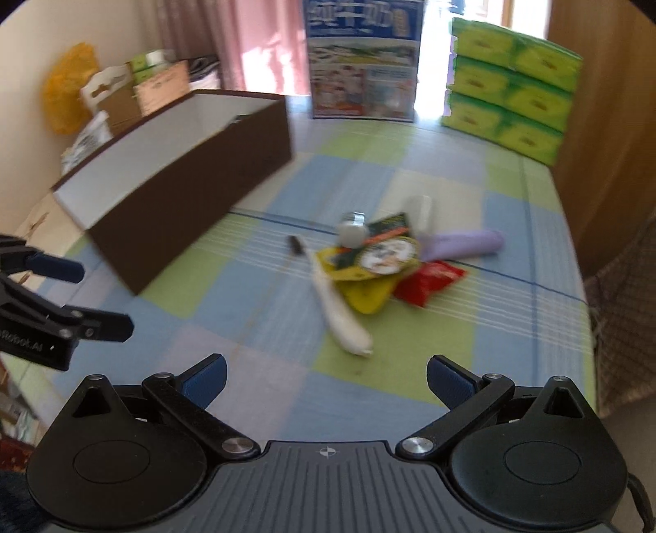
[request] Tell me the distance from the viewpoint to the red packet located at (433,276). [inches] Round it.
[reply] Looks like 12 in.
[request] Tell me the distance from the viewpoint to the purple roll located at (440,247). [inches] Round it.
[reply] Looks like 14 in.
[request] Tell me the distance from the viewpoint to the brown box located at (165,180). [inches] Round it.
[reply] Looks like 12 in.
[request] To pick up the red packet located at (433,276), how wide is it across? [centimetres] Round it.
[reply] Just about 3 cm.
